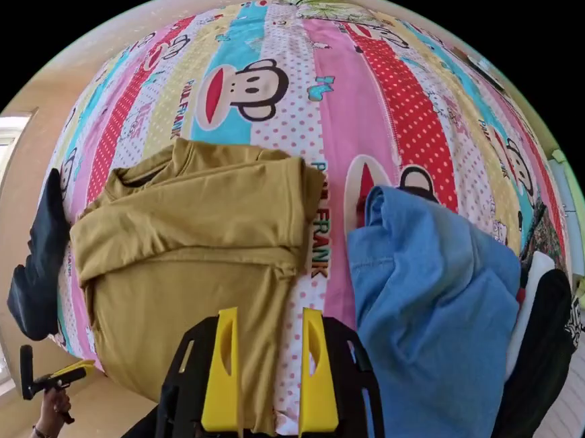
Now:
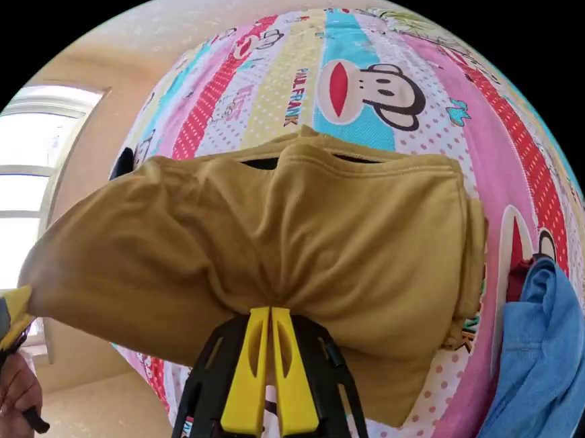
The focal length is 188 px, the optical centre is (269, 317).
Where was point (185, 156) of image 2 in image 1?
[102, 174]
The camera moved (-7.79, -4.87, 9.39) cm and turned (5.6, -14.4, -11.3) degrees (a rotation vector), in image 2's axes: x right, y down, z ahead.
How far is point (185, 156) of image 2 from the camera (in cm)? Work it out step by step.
Match in image 1: (102, 174)
Lens distortion: too large to triangulate
Depth ≈ 30.0 cm
